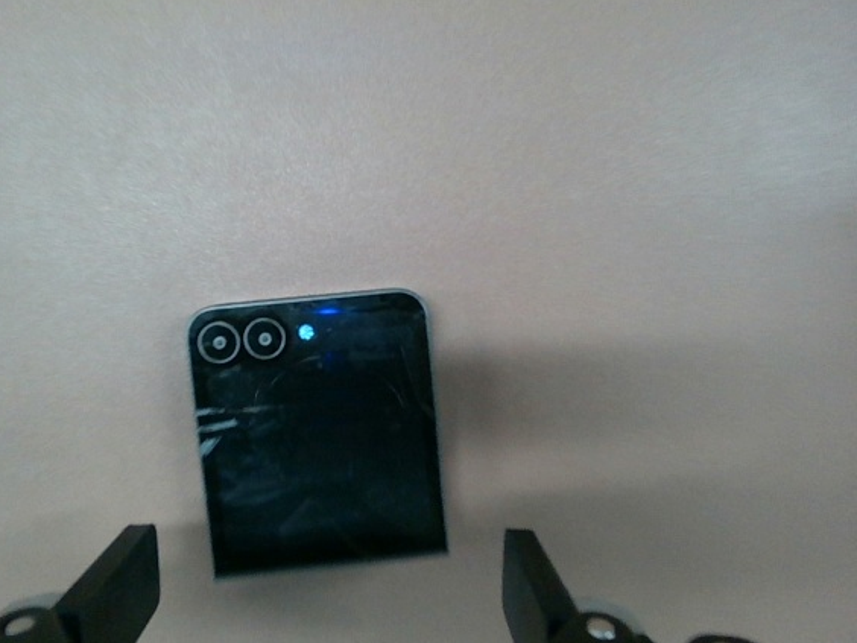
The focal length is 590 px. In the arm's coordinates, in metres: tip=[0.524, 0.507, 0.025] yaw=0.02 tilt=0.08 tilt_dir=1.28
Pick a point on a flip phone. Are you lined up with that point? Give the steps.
Flip phone: at (318, 433)
Where the gripper would land: (338, 514)
Offset right in the image ≈ -0.005 m
Offset up in the image ≈ 0.026 m
Image right, in the arm's axes = (cos(yaw), sin(yaw)) = (cos(0.02), sin(0.02)) = (1.000, 0.020)
Image up, in the arm's axes = (-sin(yaw), cos(yaw)) = (-0.020, 1.000)
Move = offset right × image right + offset up × image up = -0.005 × (1.000, 0.020) + 0.026 × (-0.020, 1.000) = (-0.006, 0.026) m
New position = tip + move = (0.524, 0.507) + (-0.006, 0.026) = (0.518, 0.533) m
Distance to move = √((-0.006)² + 0.026²) = 0.027 m
Lined up (within 0.02 m)? 0.027 ≥ 0.02, so no
